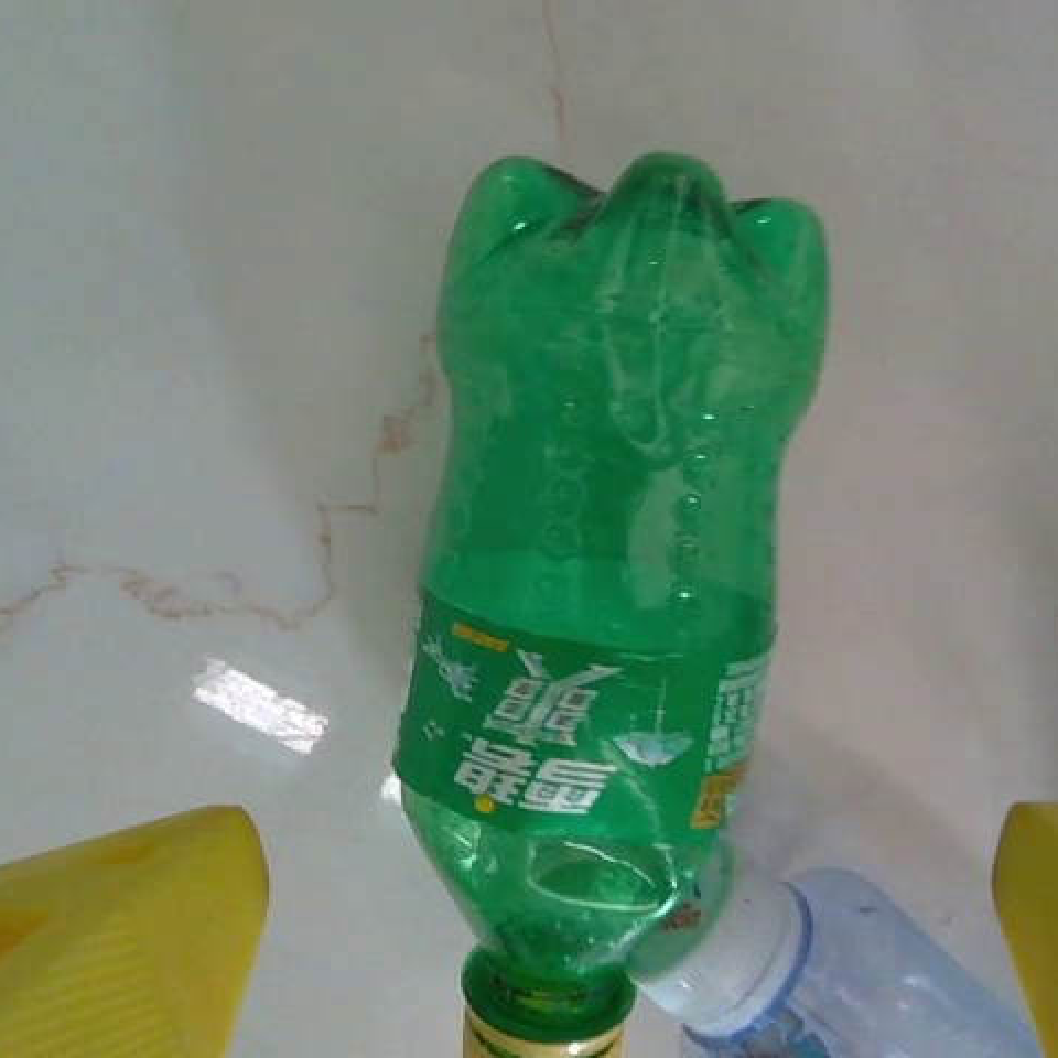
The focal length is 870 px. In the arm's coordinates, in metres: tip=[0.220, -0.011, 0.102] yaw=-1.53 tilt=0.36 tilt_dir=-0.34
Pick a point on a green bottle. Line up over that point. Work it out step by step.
Green bottle: pixel (613, 552)
Where the gripper would land: (599, 753)
Offset right in the picture ≈ 0.003 m
Offset up in the picture ≈ 0.029 m
Picture right, in the arm's axes = (cos(yaw), sin(yaw)) = (cos(-1.53), sin(-1.53)) = (0.041, -0.999)
Picture up, in the arm's axes = (-sin(yaw), cos(yaw)) = (0.999, 0.041)
Move = offset right × picture right + offset up × picture up = 0.003 × (0.041, -0.999) + 0.029 × (0.999, 0.041) = (0.029, -0.002) m
New position = tip + move = (0.220, -0.011) + (0.029, -0.002) = (0.249, -0.013) m
Distance to move = √(0.029² + (-0.002)²) = 0.029 m
Lined up before moving (within 0.02 m)? 0.029 ≥ 0.02, so no
